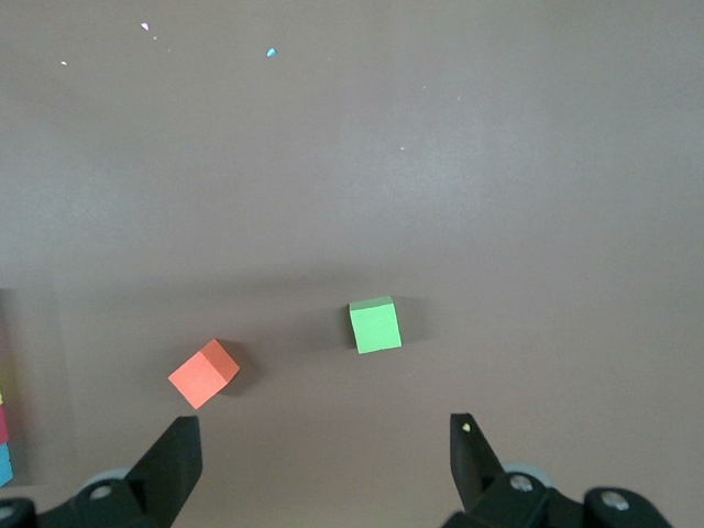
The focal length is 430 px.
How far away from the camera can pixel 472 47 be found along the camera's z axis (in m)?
0.573

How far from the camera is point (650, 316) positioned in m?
0.612

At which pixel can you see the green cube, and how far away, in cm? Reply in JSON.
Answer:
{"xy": [375, 326], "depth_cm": 56.3}

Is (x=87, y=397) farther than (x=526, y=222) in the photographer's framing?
Yes

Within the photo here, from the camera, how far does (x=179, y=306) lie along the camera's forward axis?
0.625 meters

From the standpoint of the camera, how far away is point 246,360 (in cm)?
63.3

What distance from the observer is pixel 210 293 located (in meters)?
0.622

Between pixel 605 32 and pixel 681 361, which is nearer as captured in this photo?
pixel 605 32

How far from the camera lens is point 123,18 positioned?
1.891 ft

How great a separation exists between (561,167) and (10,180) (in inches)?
30.88

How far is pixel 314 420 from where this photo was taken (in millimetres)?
643

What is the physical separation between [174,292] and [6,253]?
0.836 ft

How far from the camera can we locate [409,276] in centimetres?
61.3

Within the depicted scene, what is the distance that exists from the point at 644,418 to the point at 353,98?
0.635 metres

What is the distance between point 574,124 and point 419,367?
0.406m

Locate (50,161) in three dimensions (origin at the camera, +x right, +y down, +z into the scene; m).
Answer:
(-0.436, -0.150, 0.603)

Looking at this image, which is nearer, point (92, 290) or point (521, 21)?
point (521, 21)

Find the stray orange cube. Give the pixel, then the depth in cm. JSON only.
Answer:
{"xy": [204, 373], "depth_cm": 57.5}

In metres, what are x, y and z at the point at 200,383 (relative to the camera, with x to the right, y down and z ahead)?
(-0.209, 0.160, 0.577)
